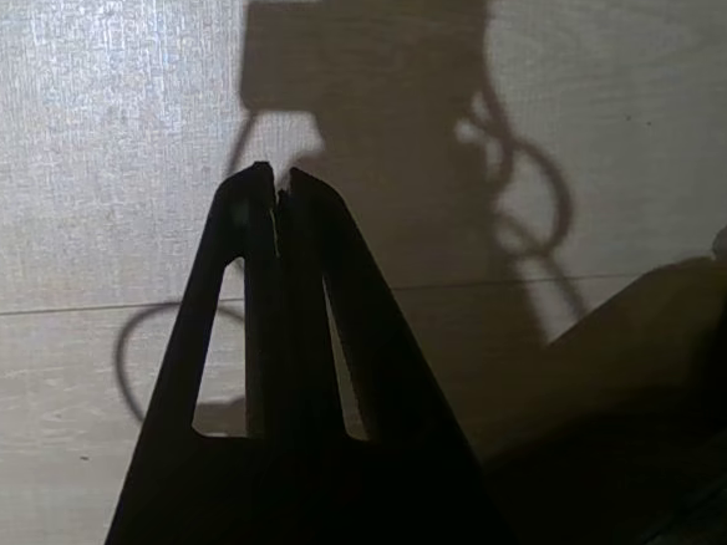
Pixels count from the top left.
1. What's the depth to the point at (586, 25)?
[A] 48 cm
[B] 70 cm
[C] 101 cm
A
2. Could you check if the point at (147, 67) is closer to the camera than 78 cm?
[A] Yes
[B] No
A
3. Please compute the straight-line distance between the point at (345, 158) and the point at (145, 113).
[A] 9 cm
[B] 6 cm
[C] 17 cm
[D] 12 cm
D
4. What's the camera depth reading for the point at (345, 158)?
[A] 8 cm
[B] 15 cm
[C] 27 cm
[D] 48 cm
D
5. how far away is the point at (145, 113) from the camera in this shot
[A] 45 cm
[B] 153 cm
[C] 68 cm
[D] 102 cm
A
